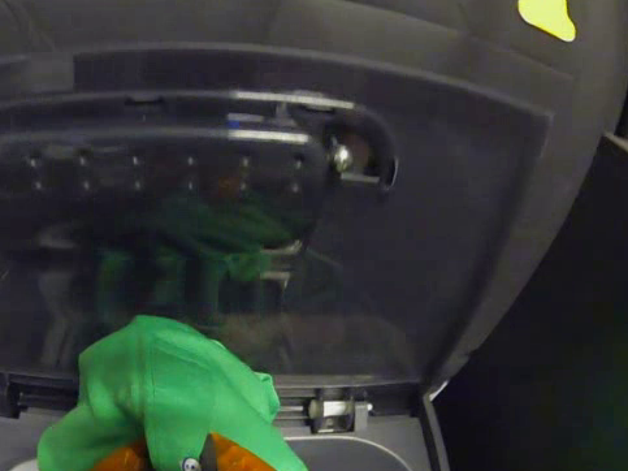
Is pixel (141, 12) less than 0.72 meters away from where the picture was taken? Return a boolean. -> true
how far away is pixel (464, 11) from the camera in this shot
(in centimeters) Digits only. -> 55.3
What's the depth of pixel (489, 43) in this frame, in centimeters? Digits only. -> 59.9
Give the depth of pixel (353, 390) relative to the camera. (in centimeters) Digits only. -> 26.2
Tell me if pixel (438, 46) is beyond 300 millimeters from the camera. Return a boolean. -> true
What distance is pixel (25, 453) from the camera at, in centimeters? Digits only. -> 21.4
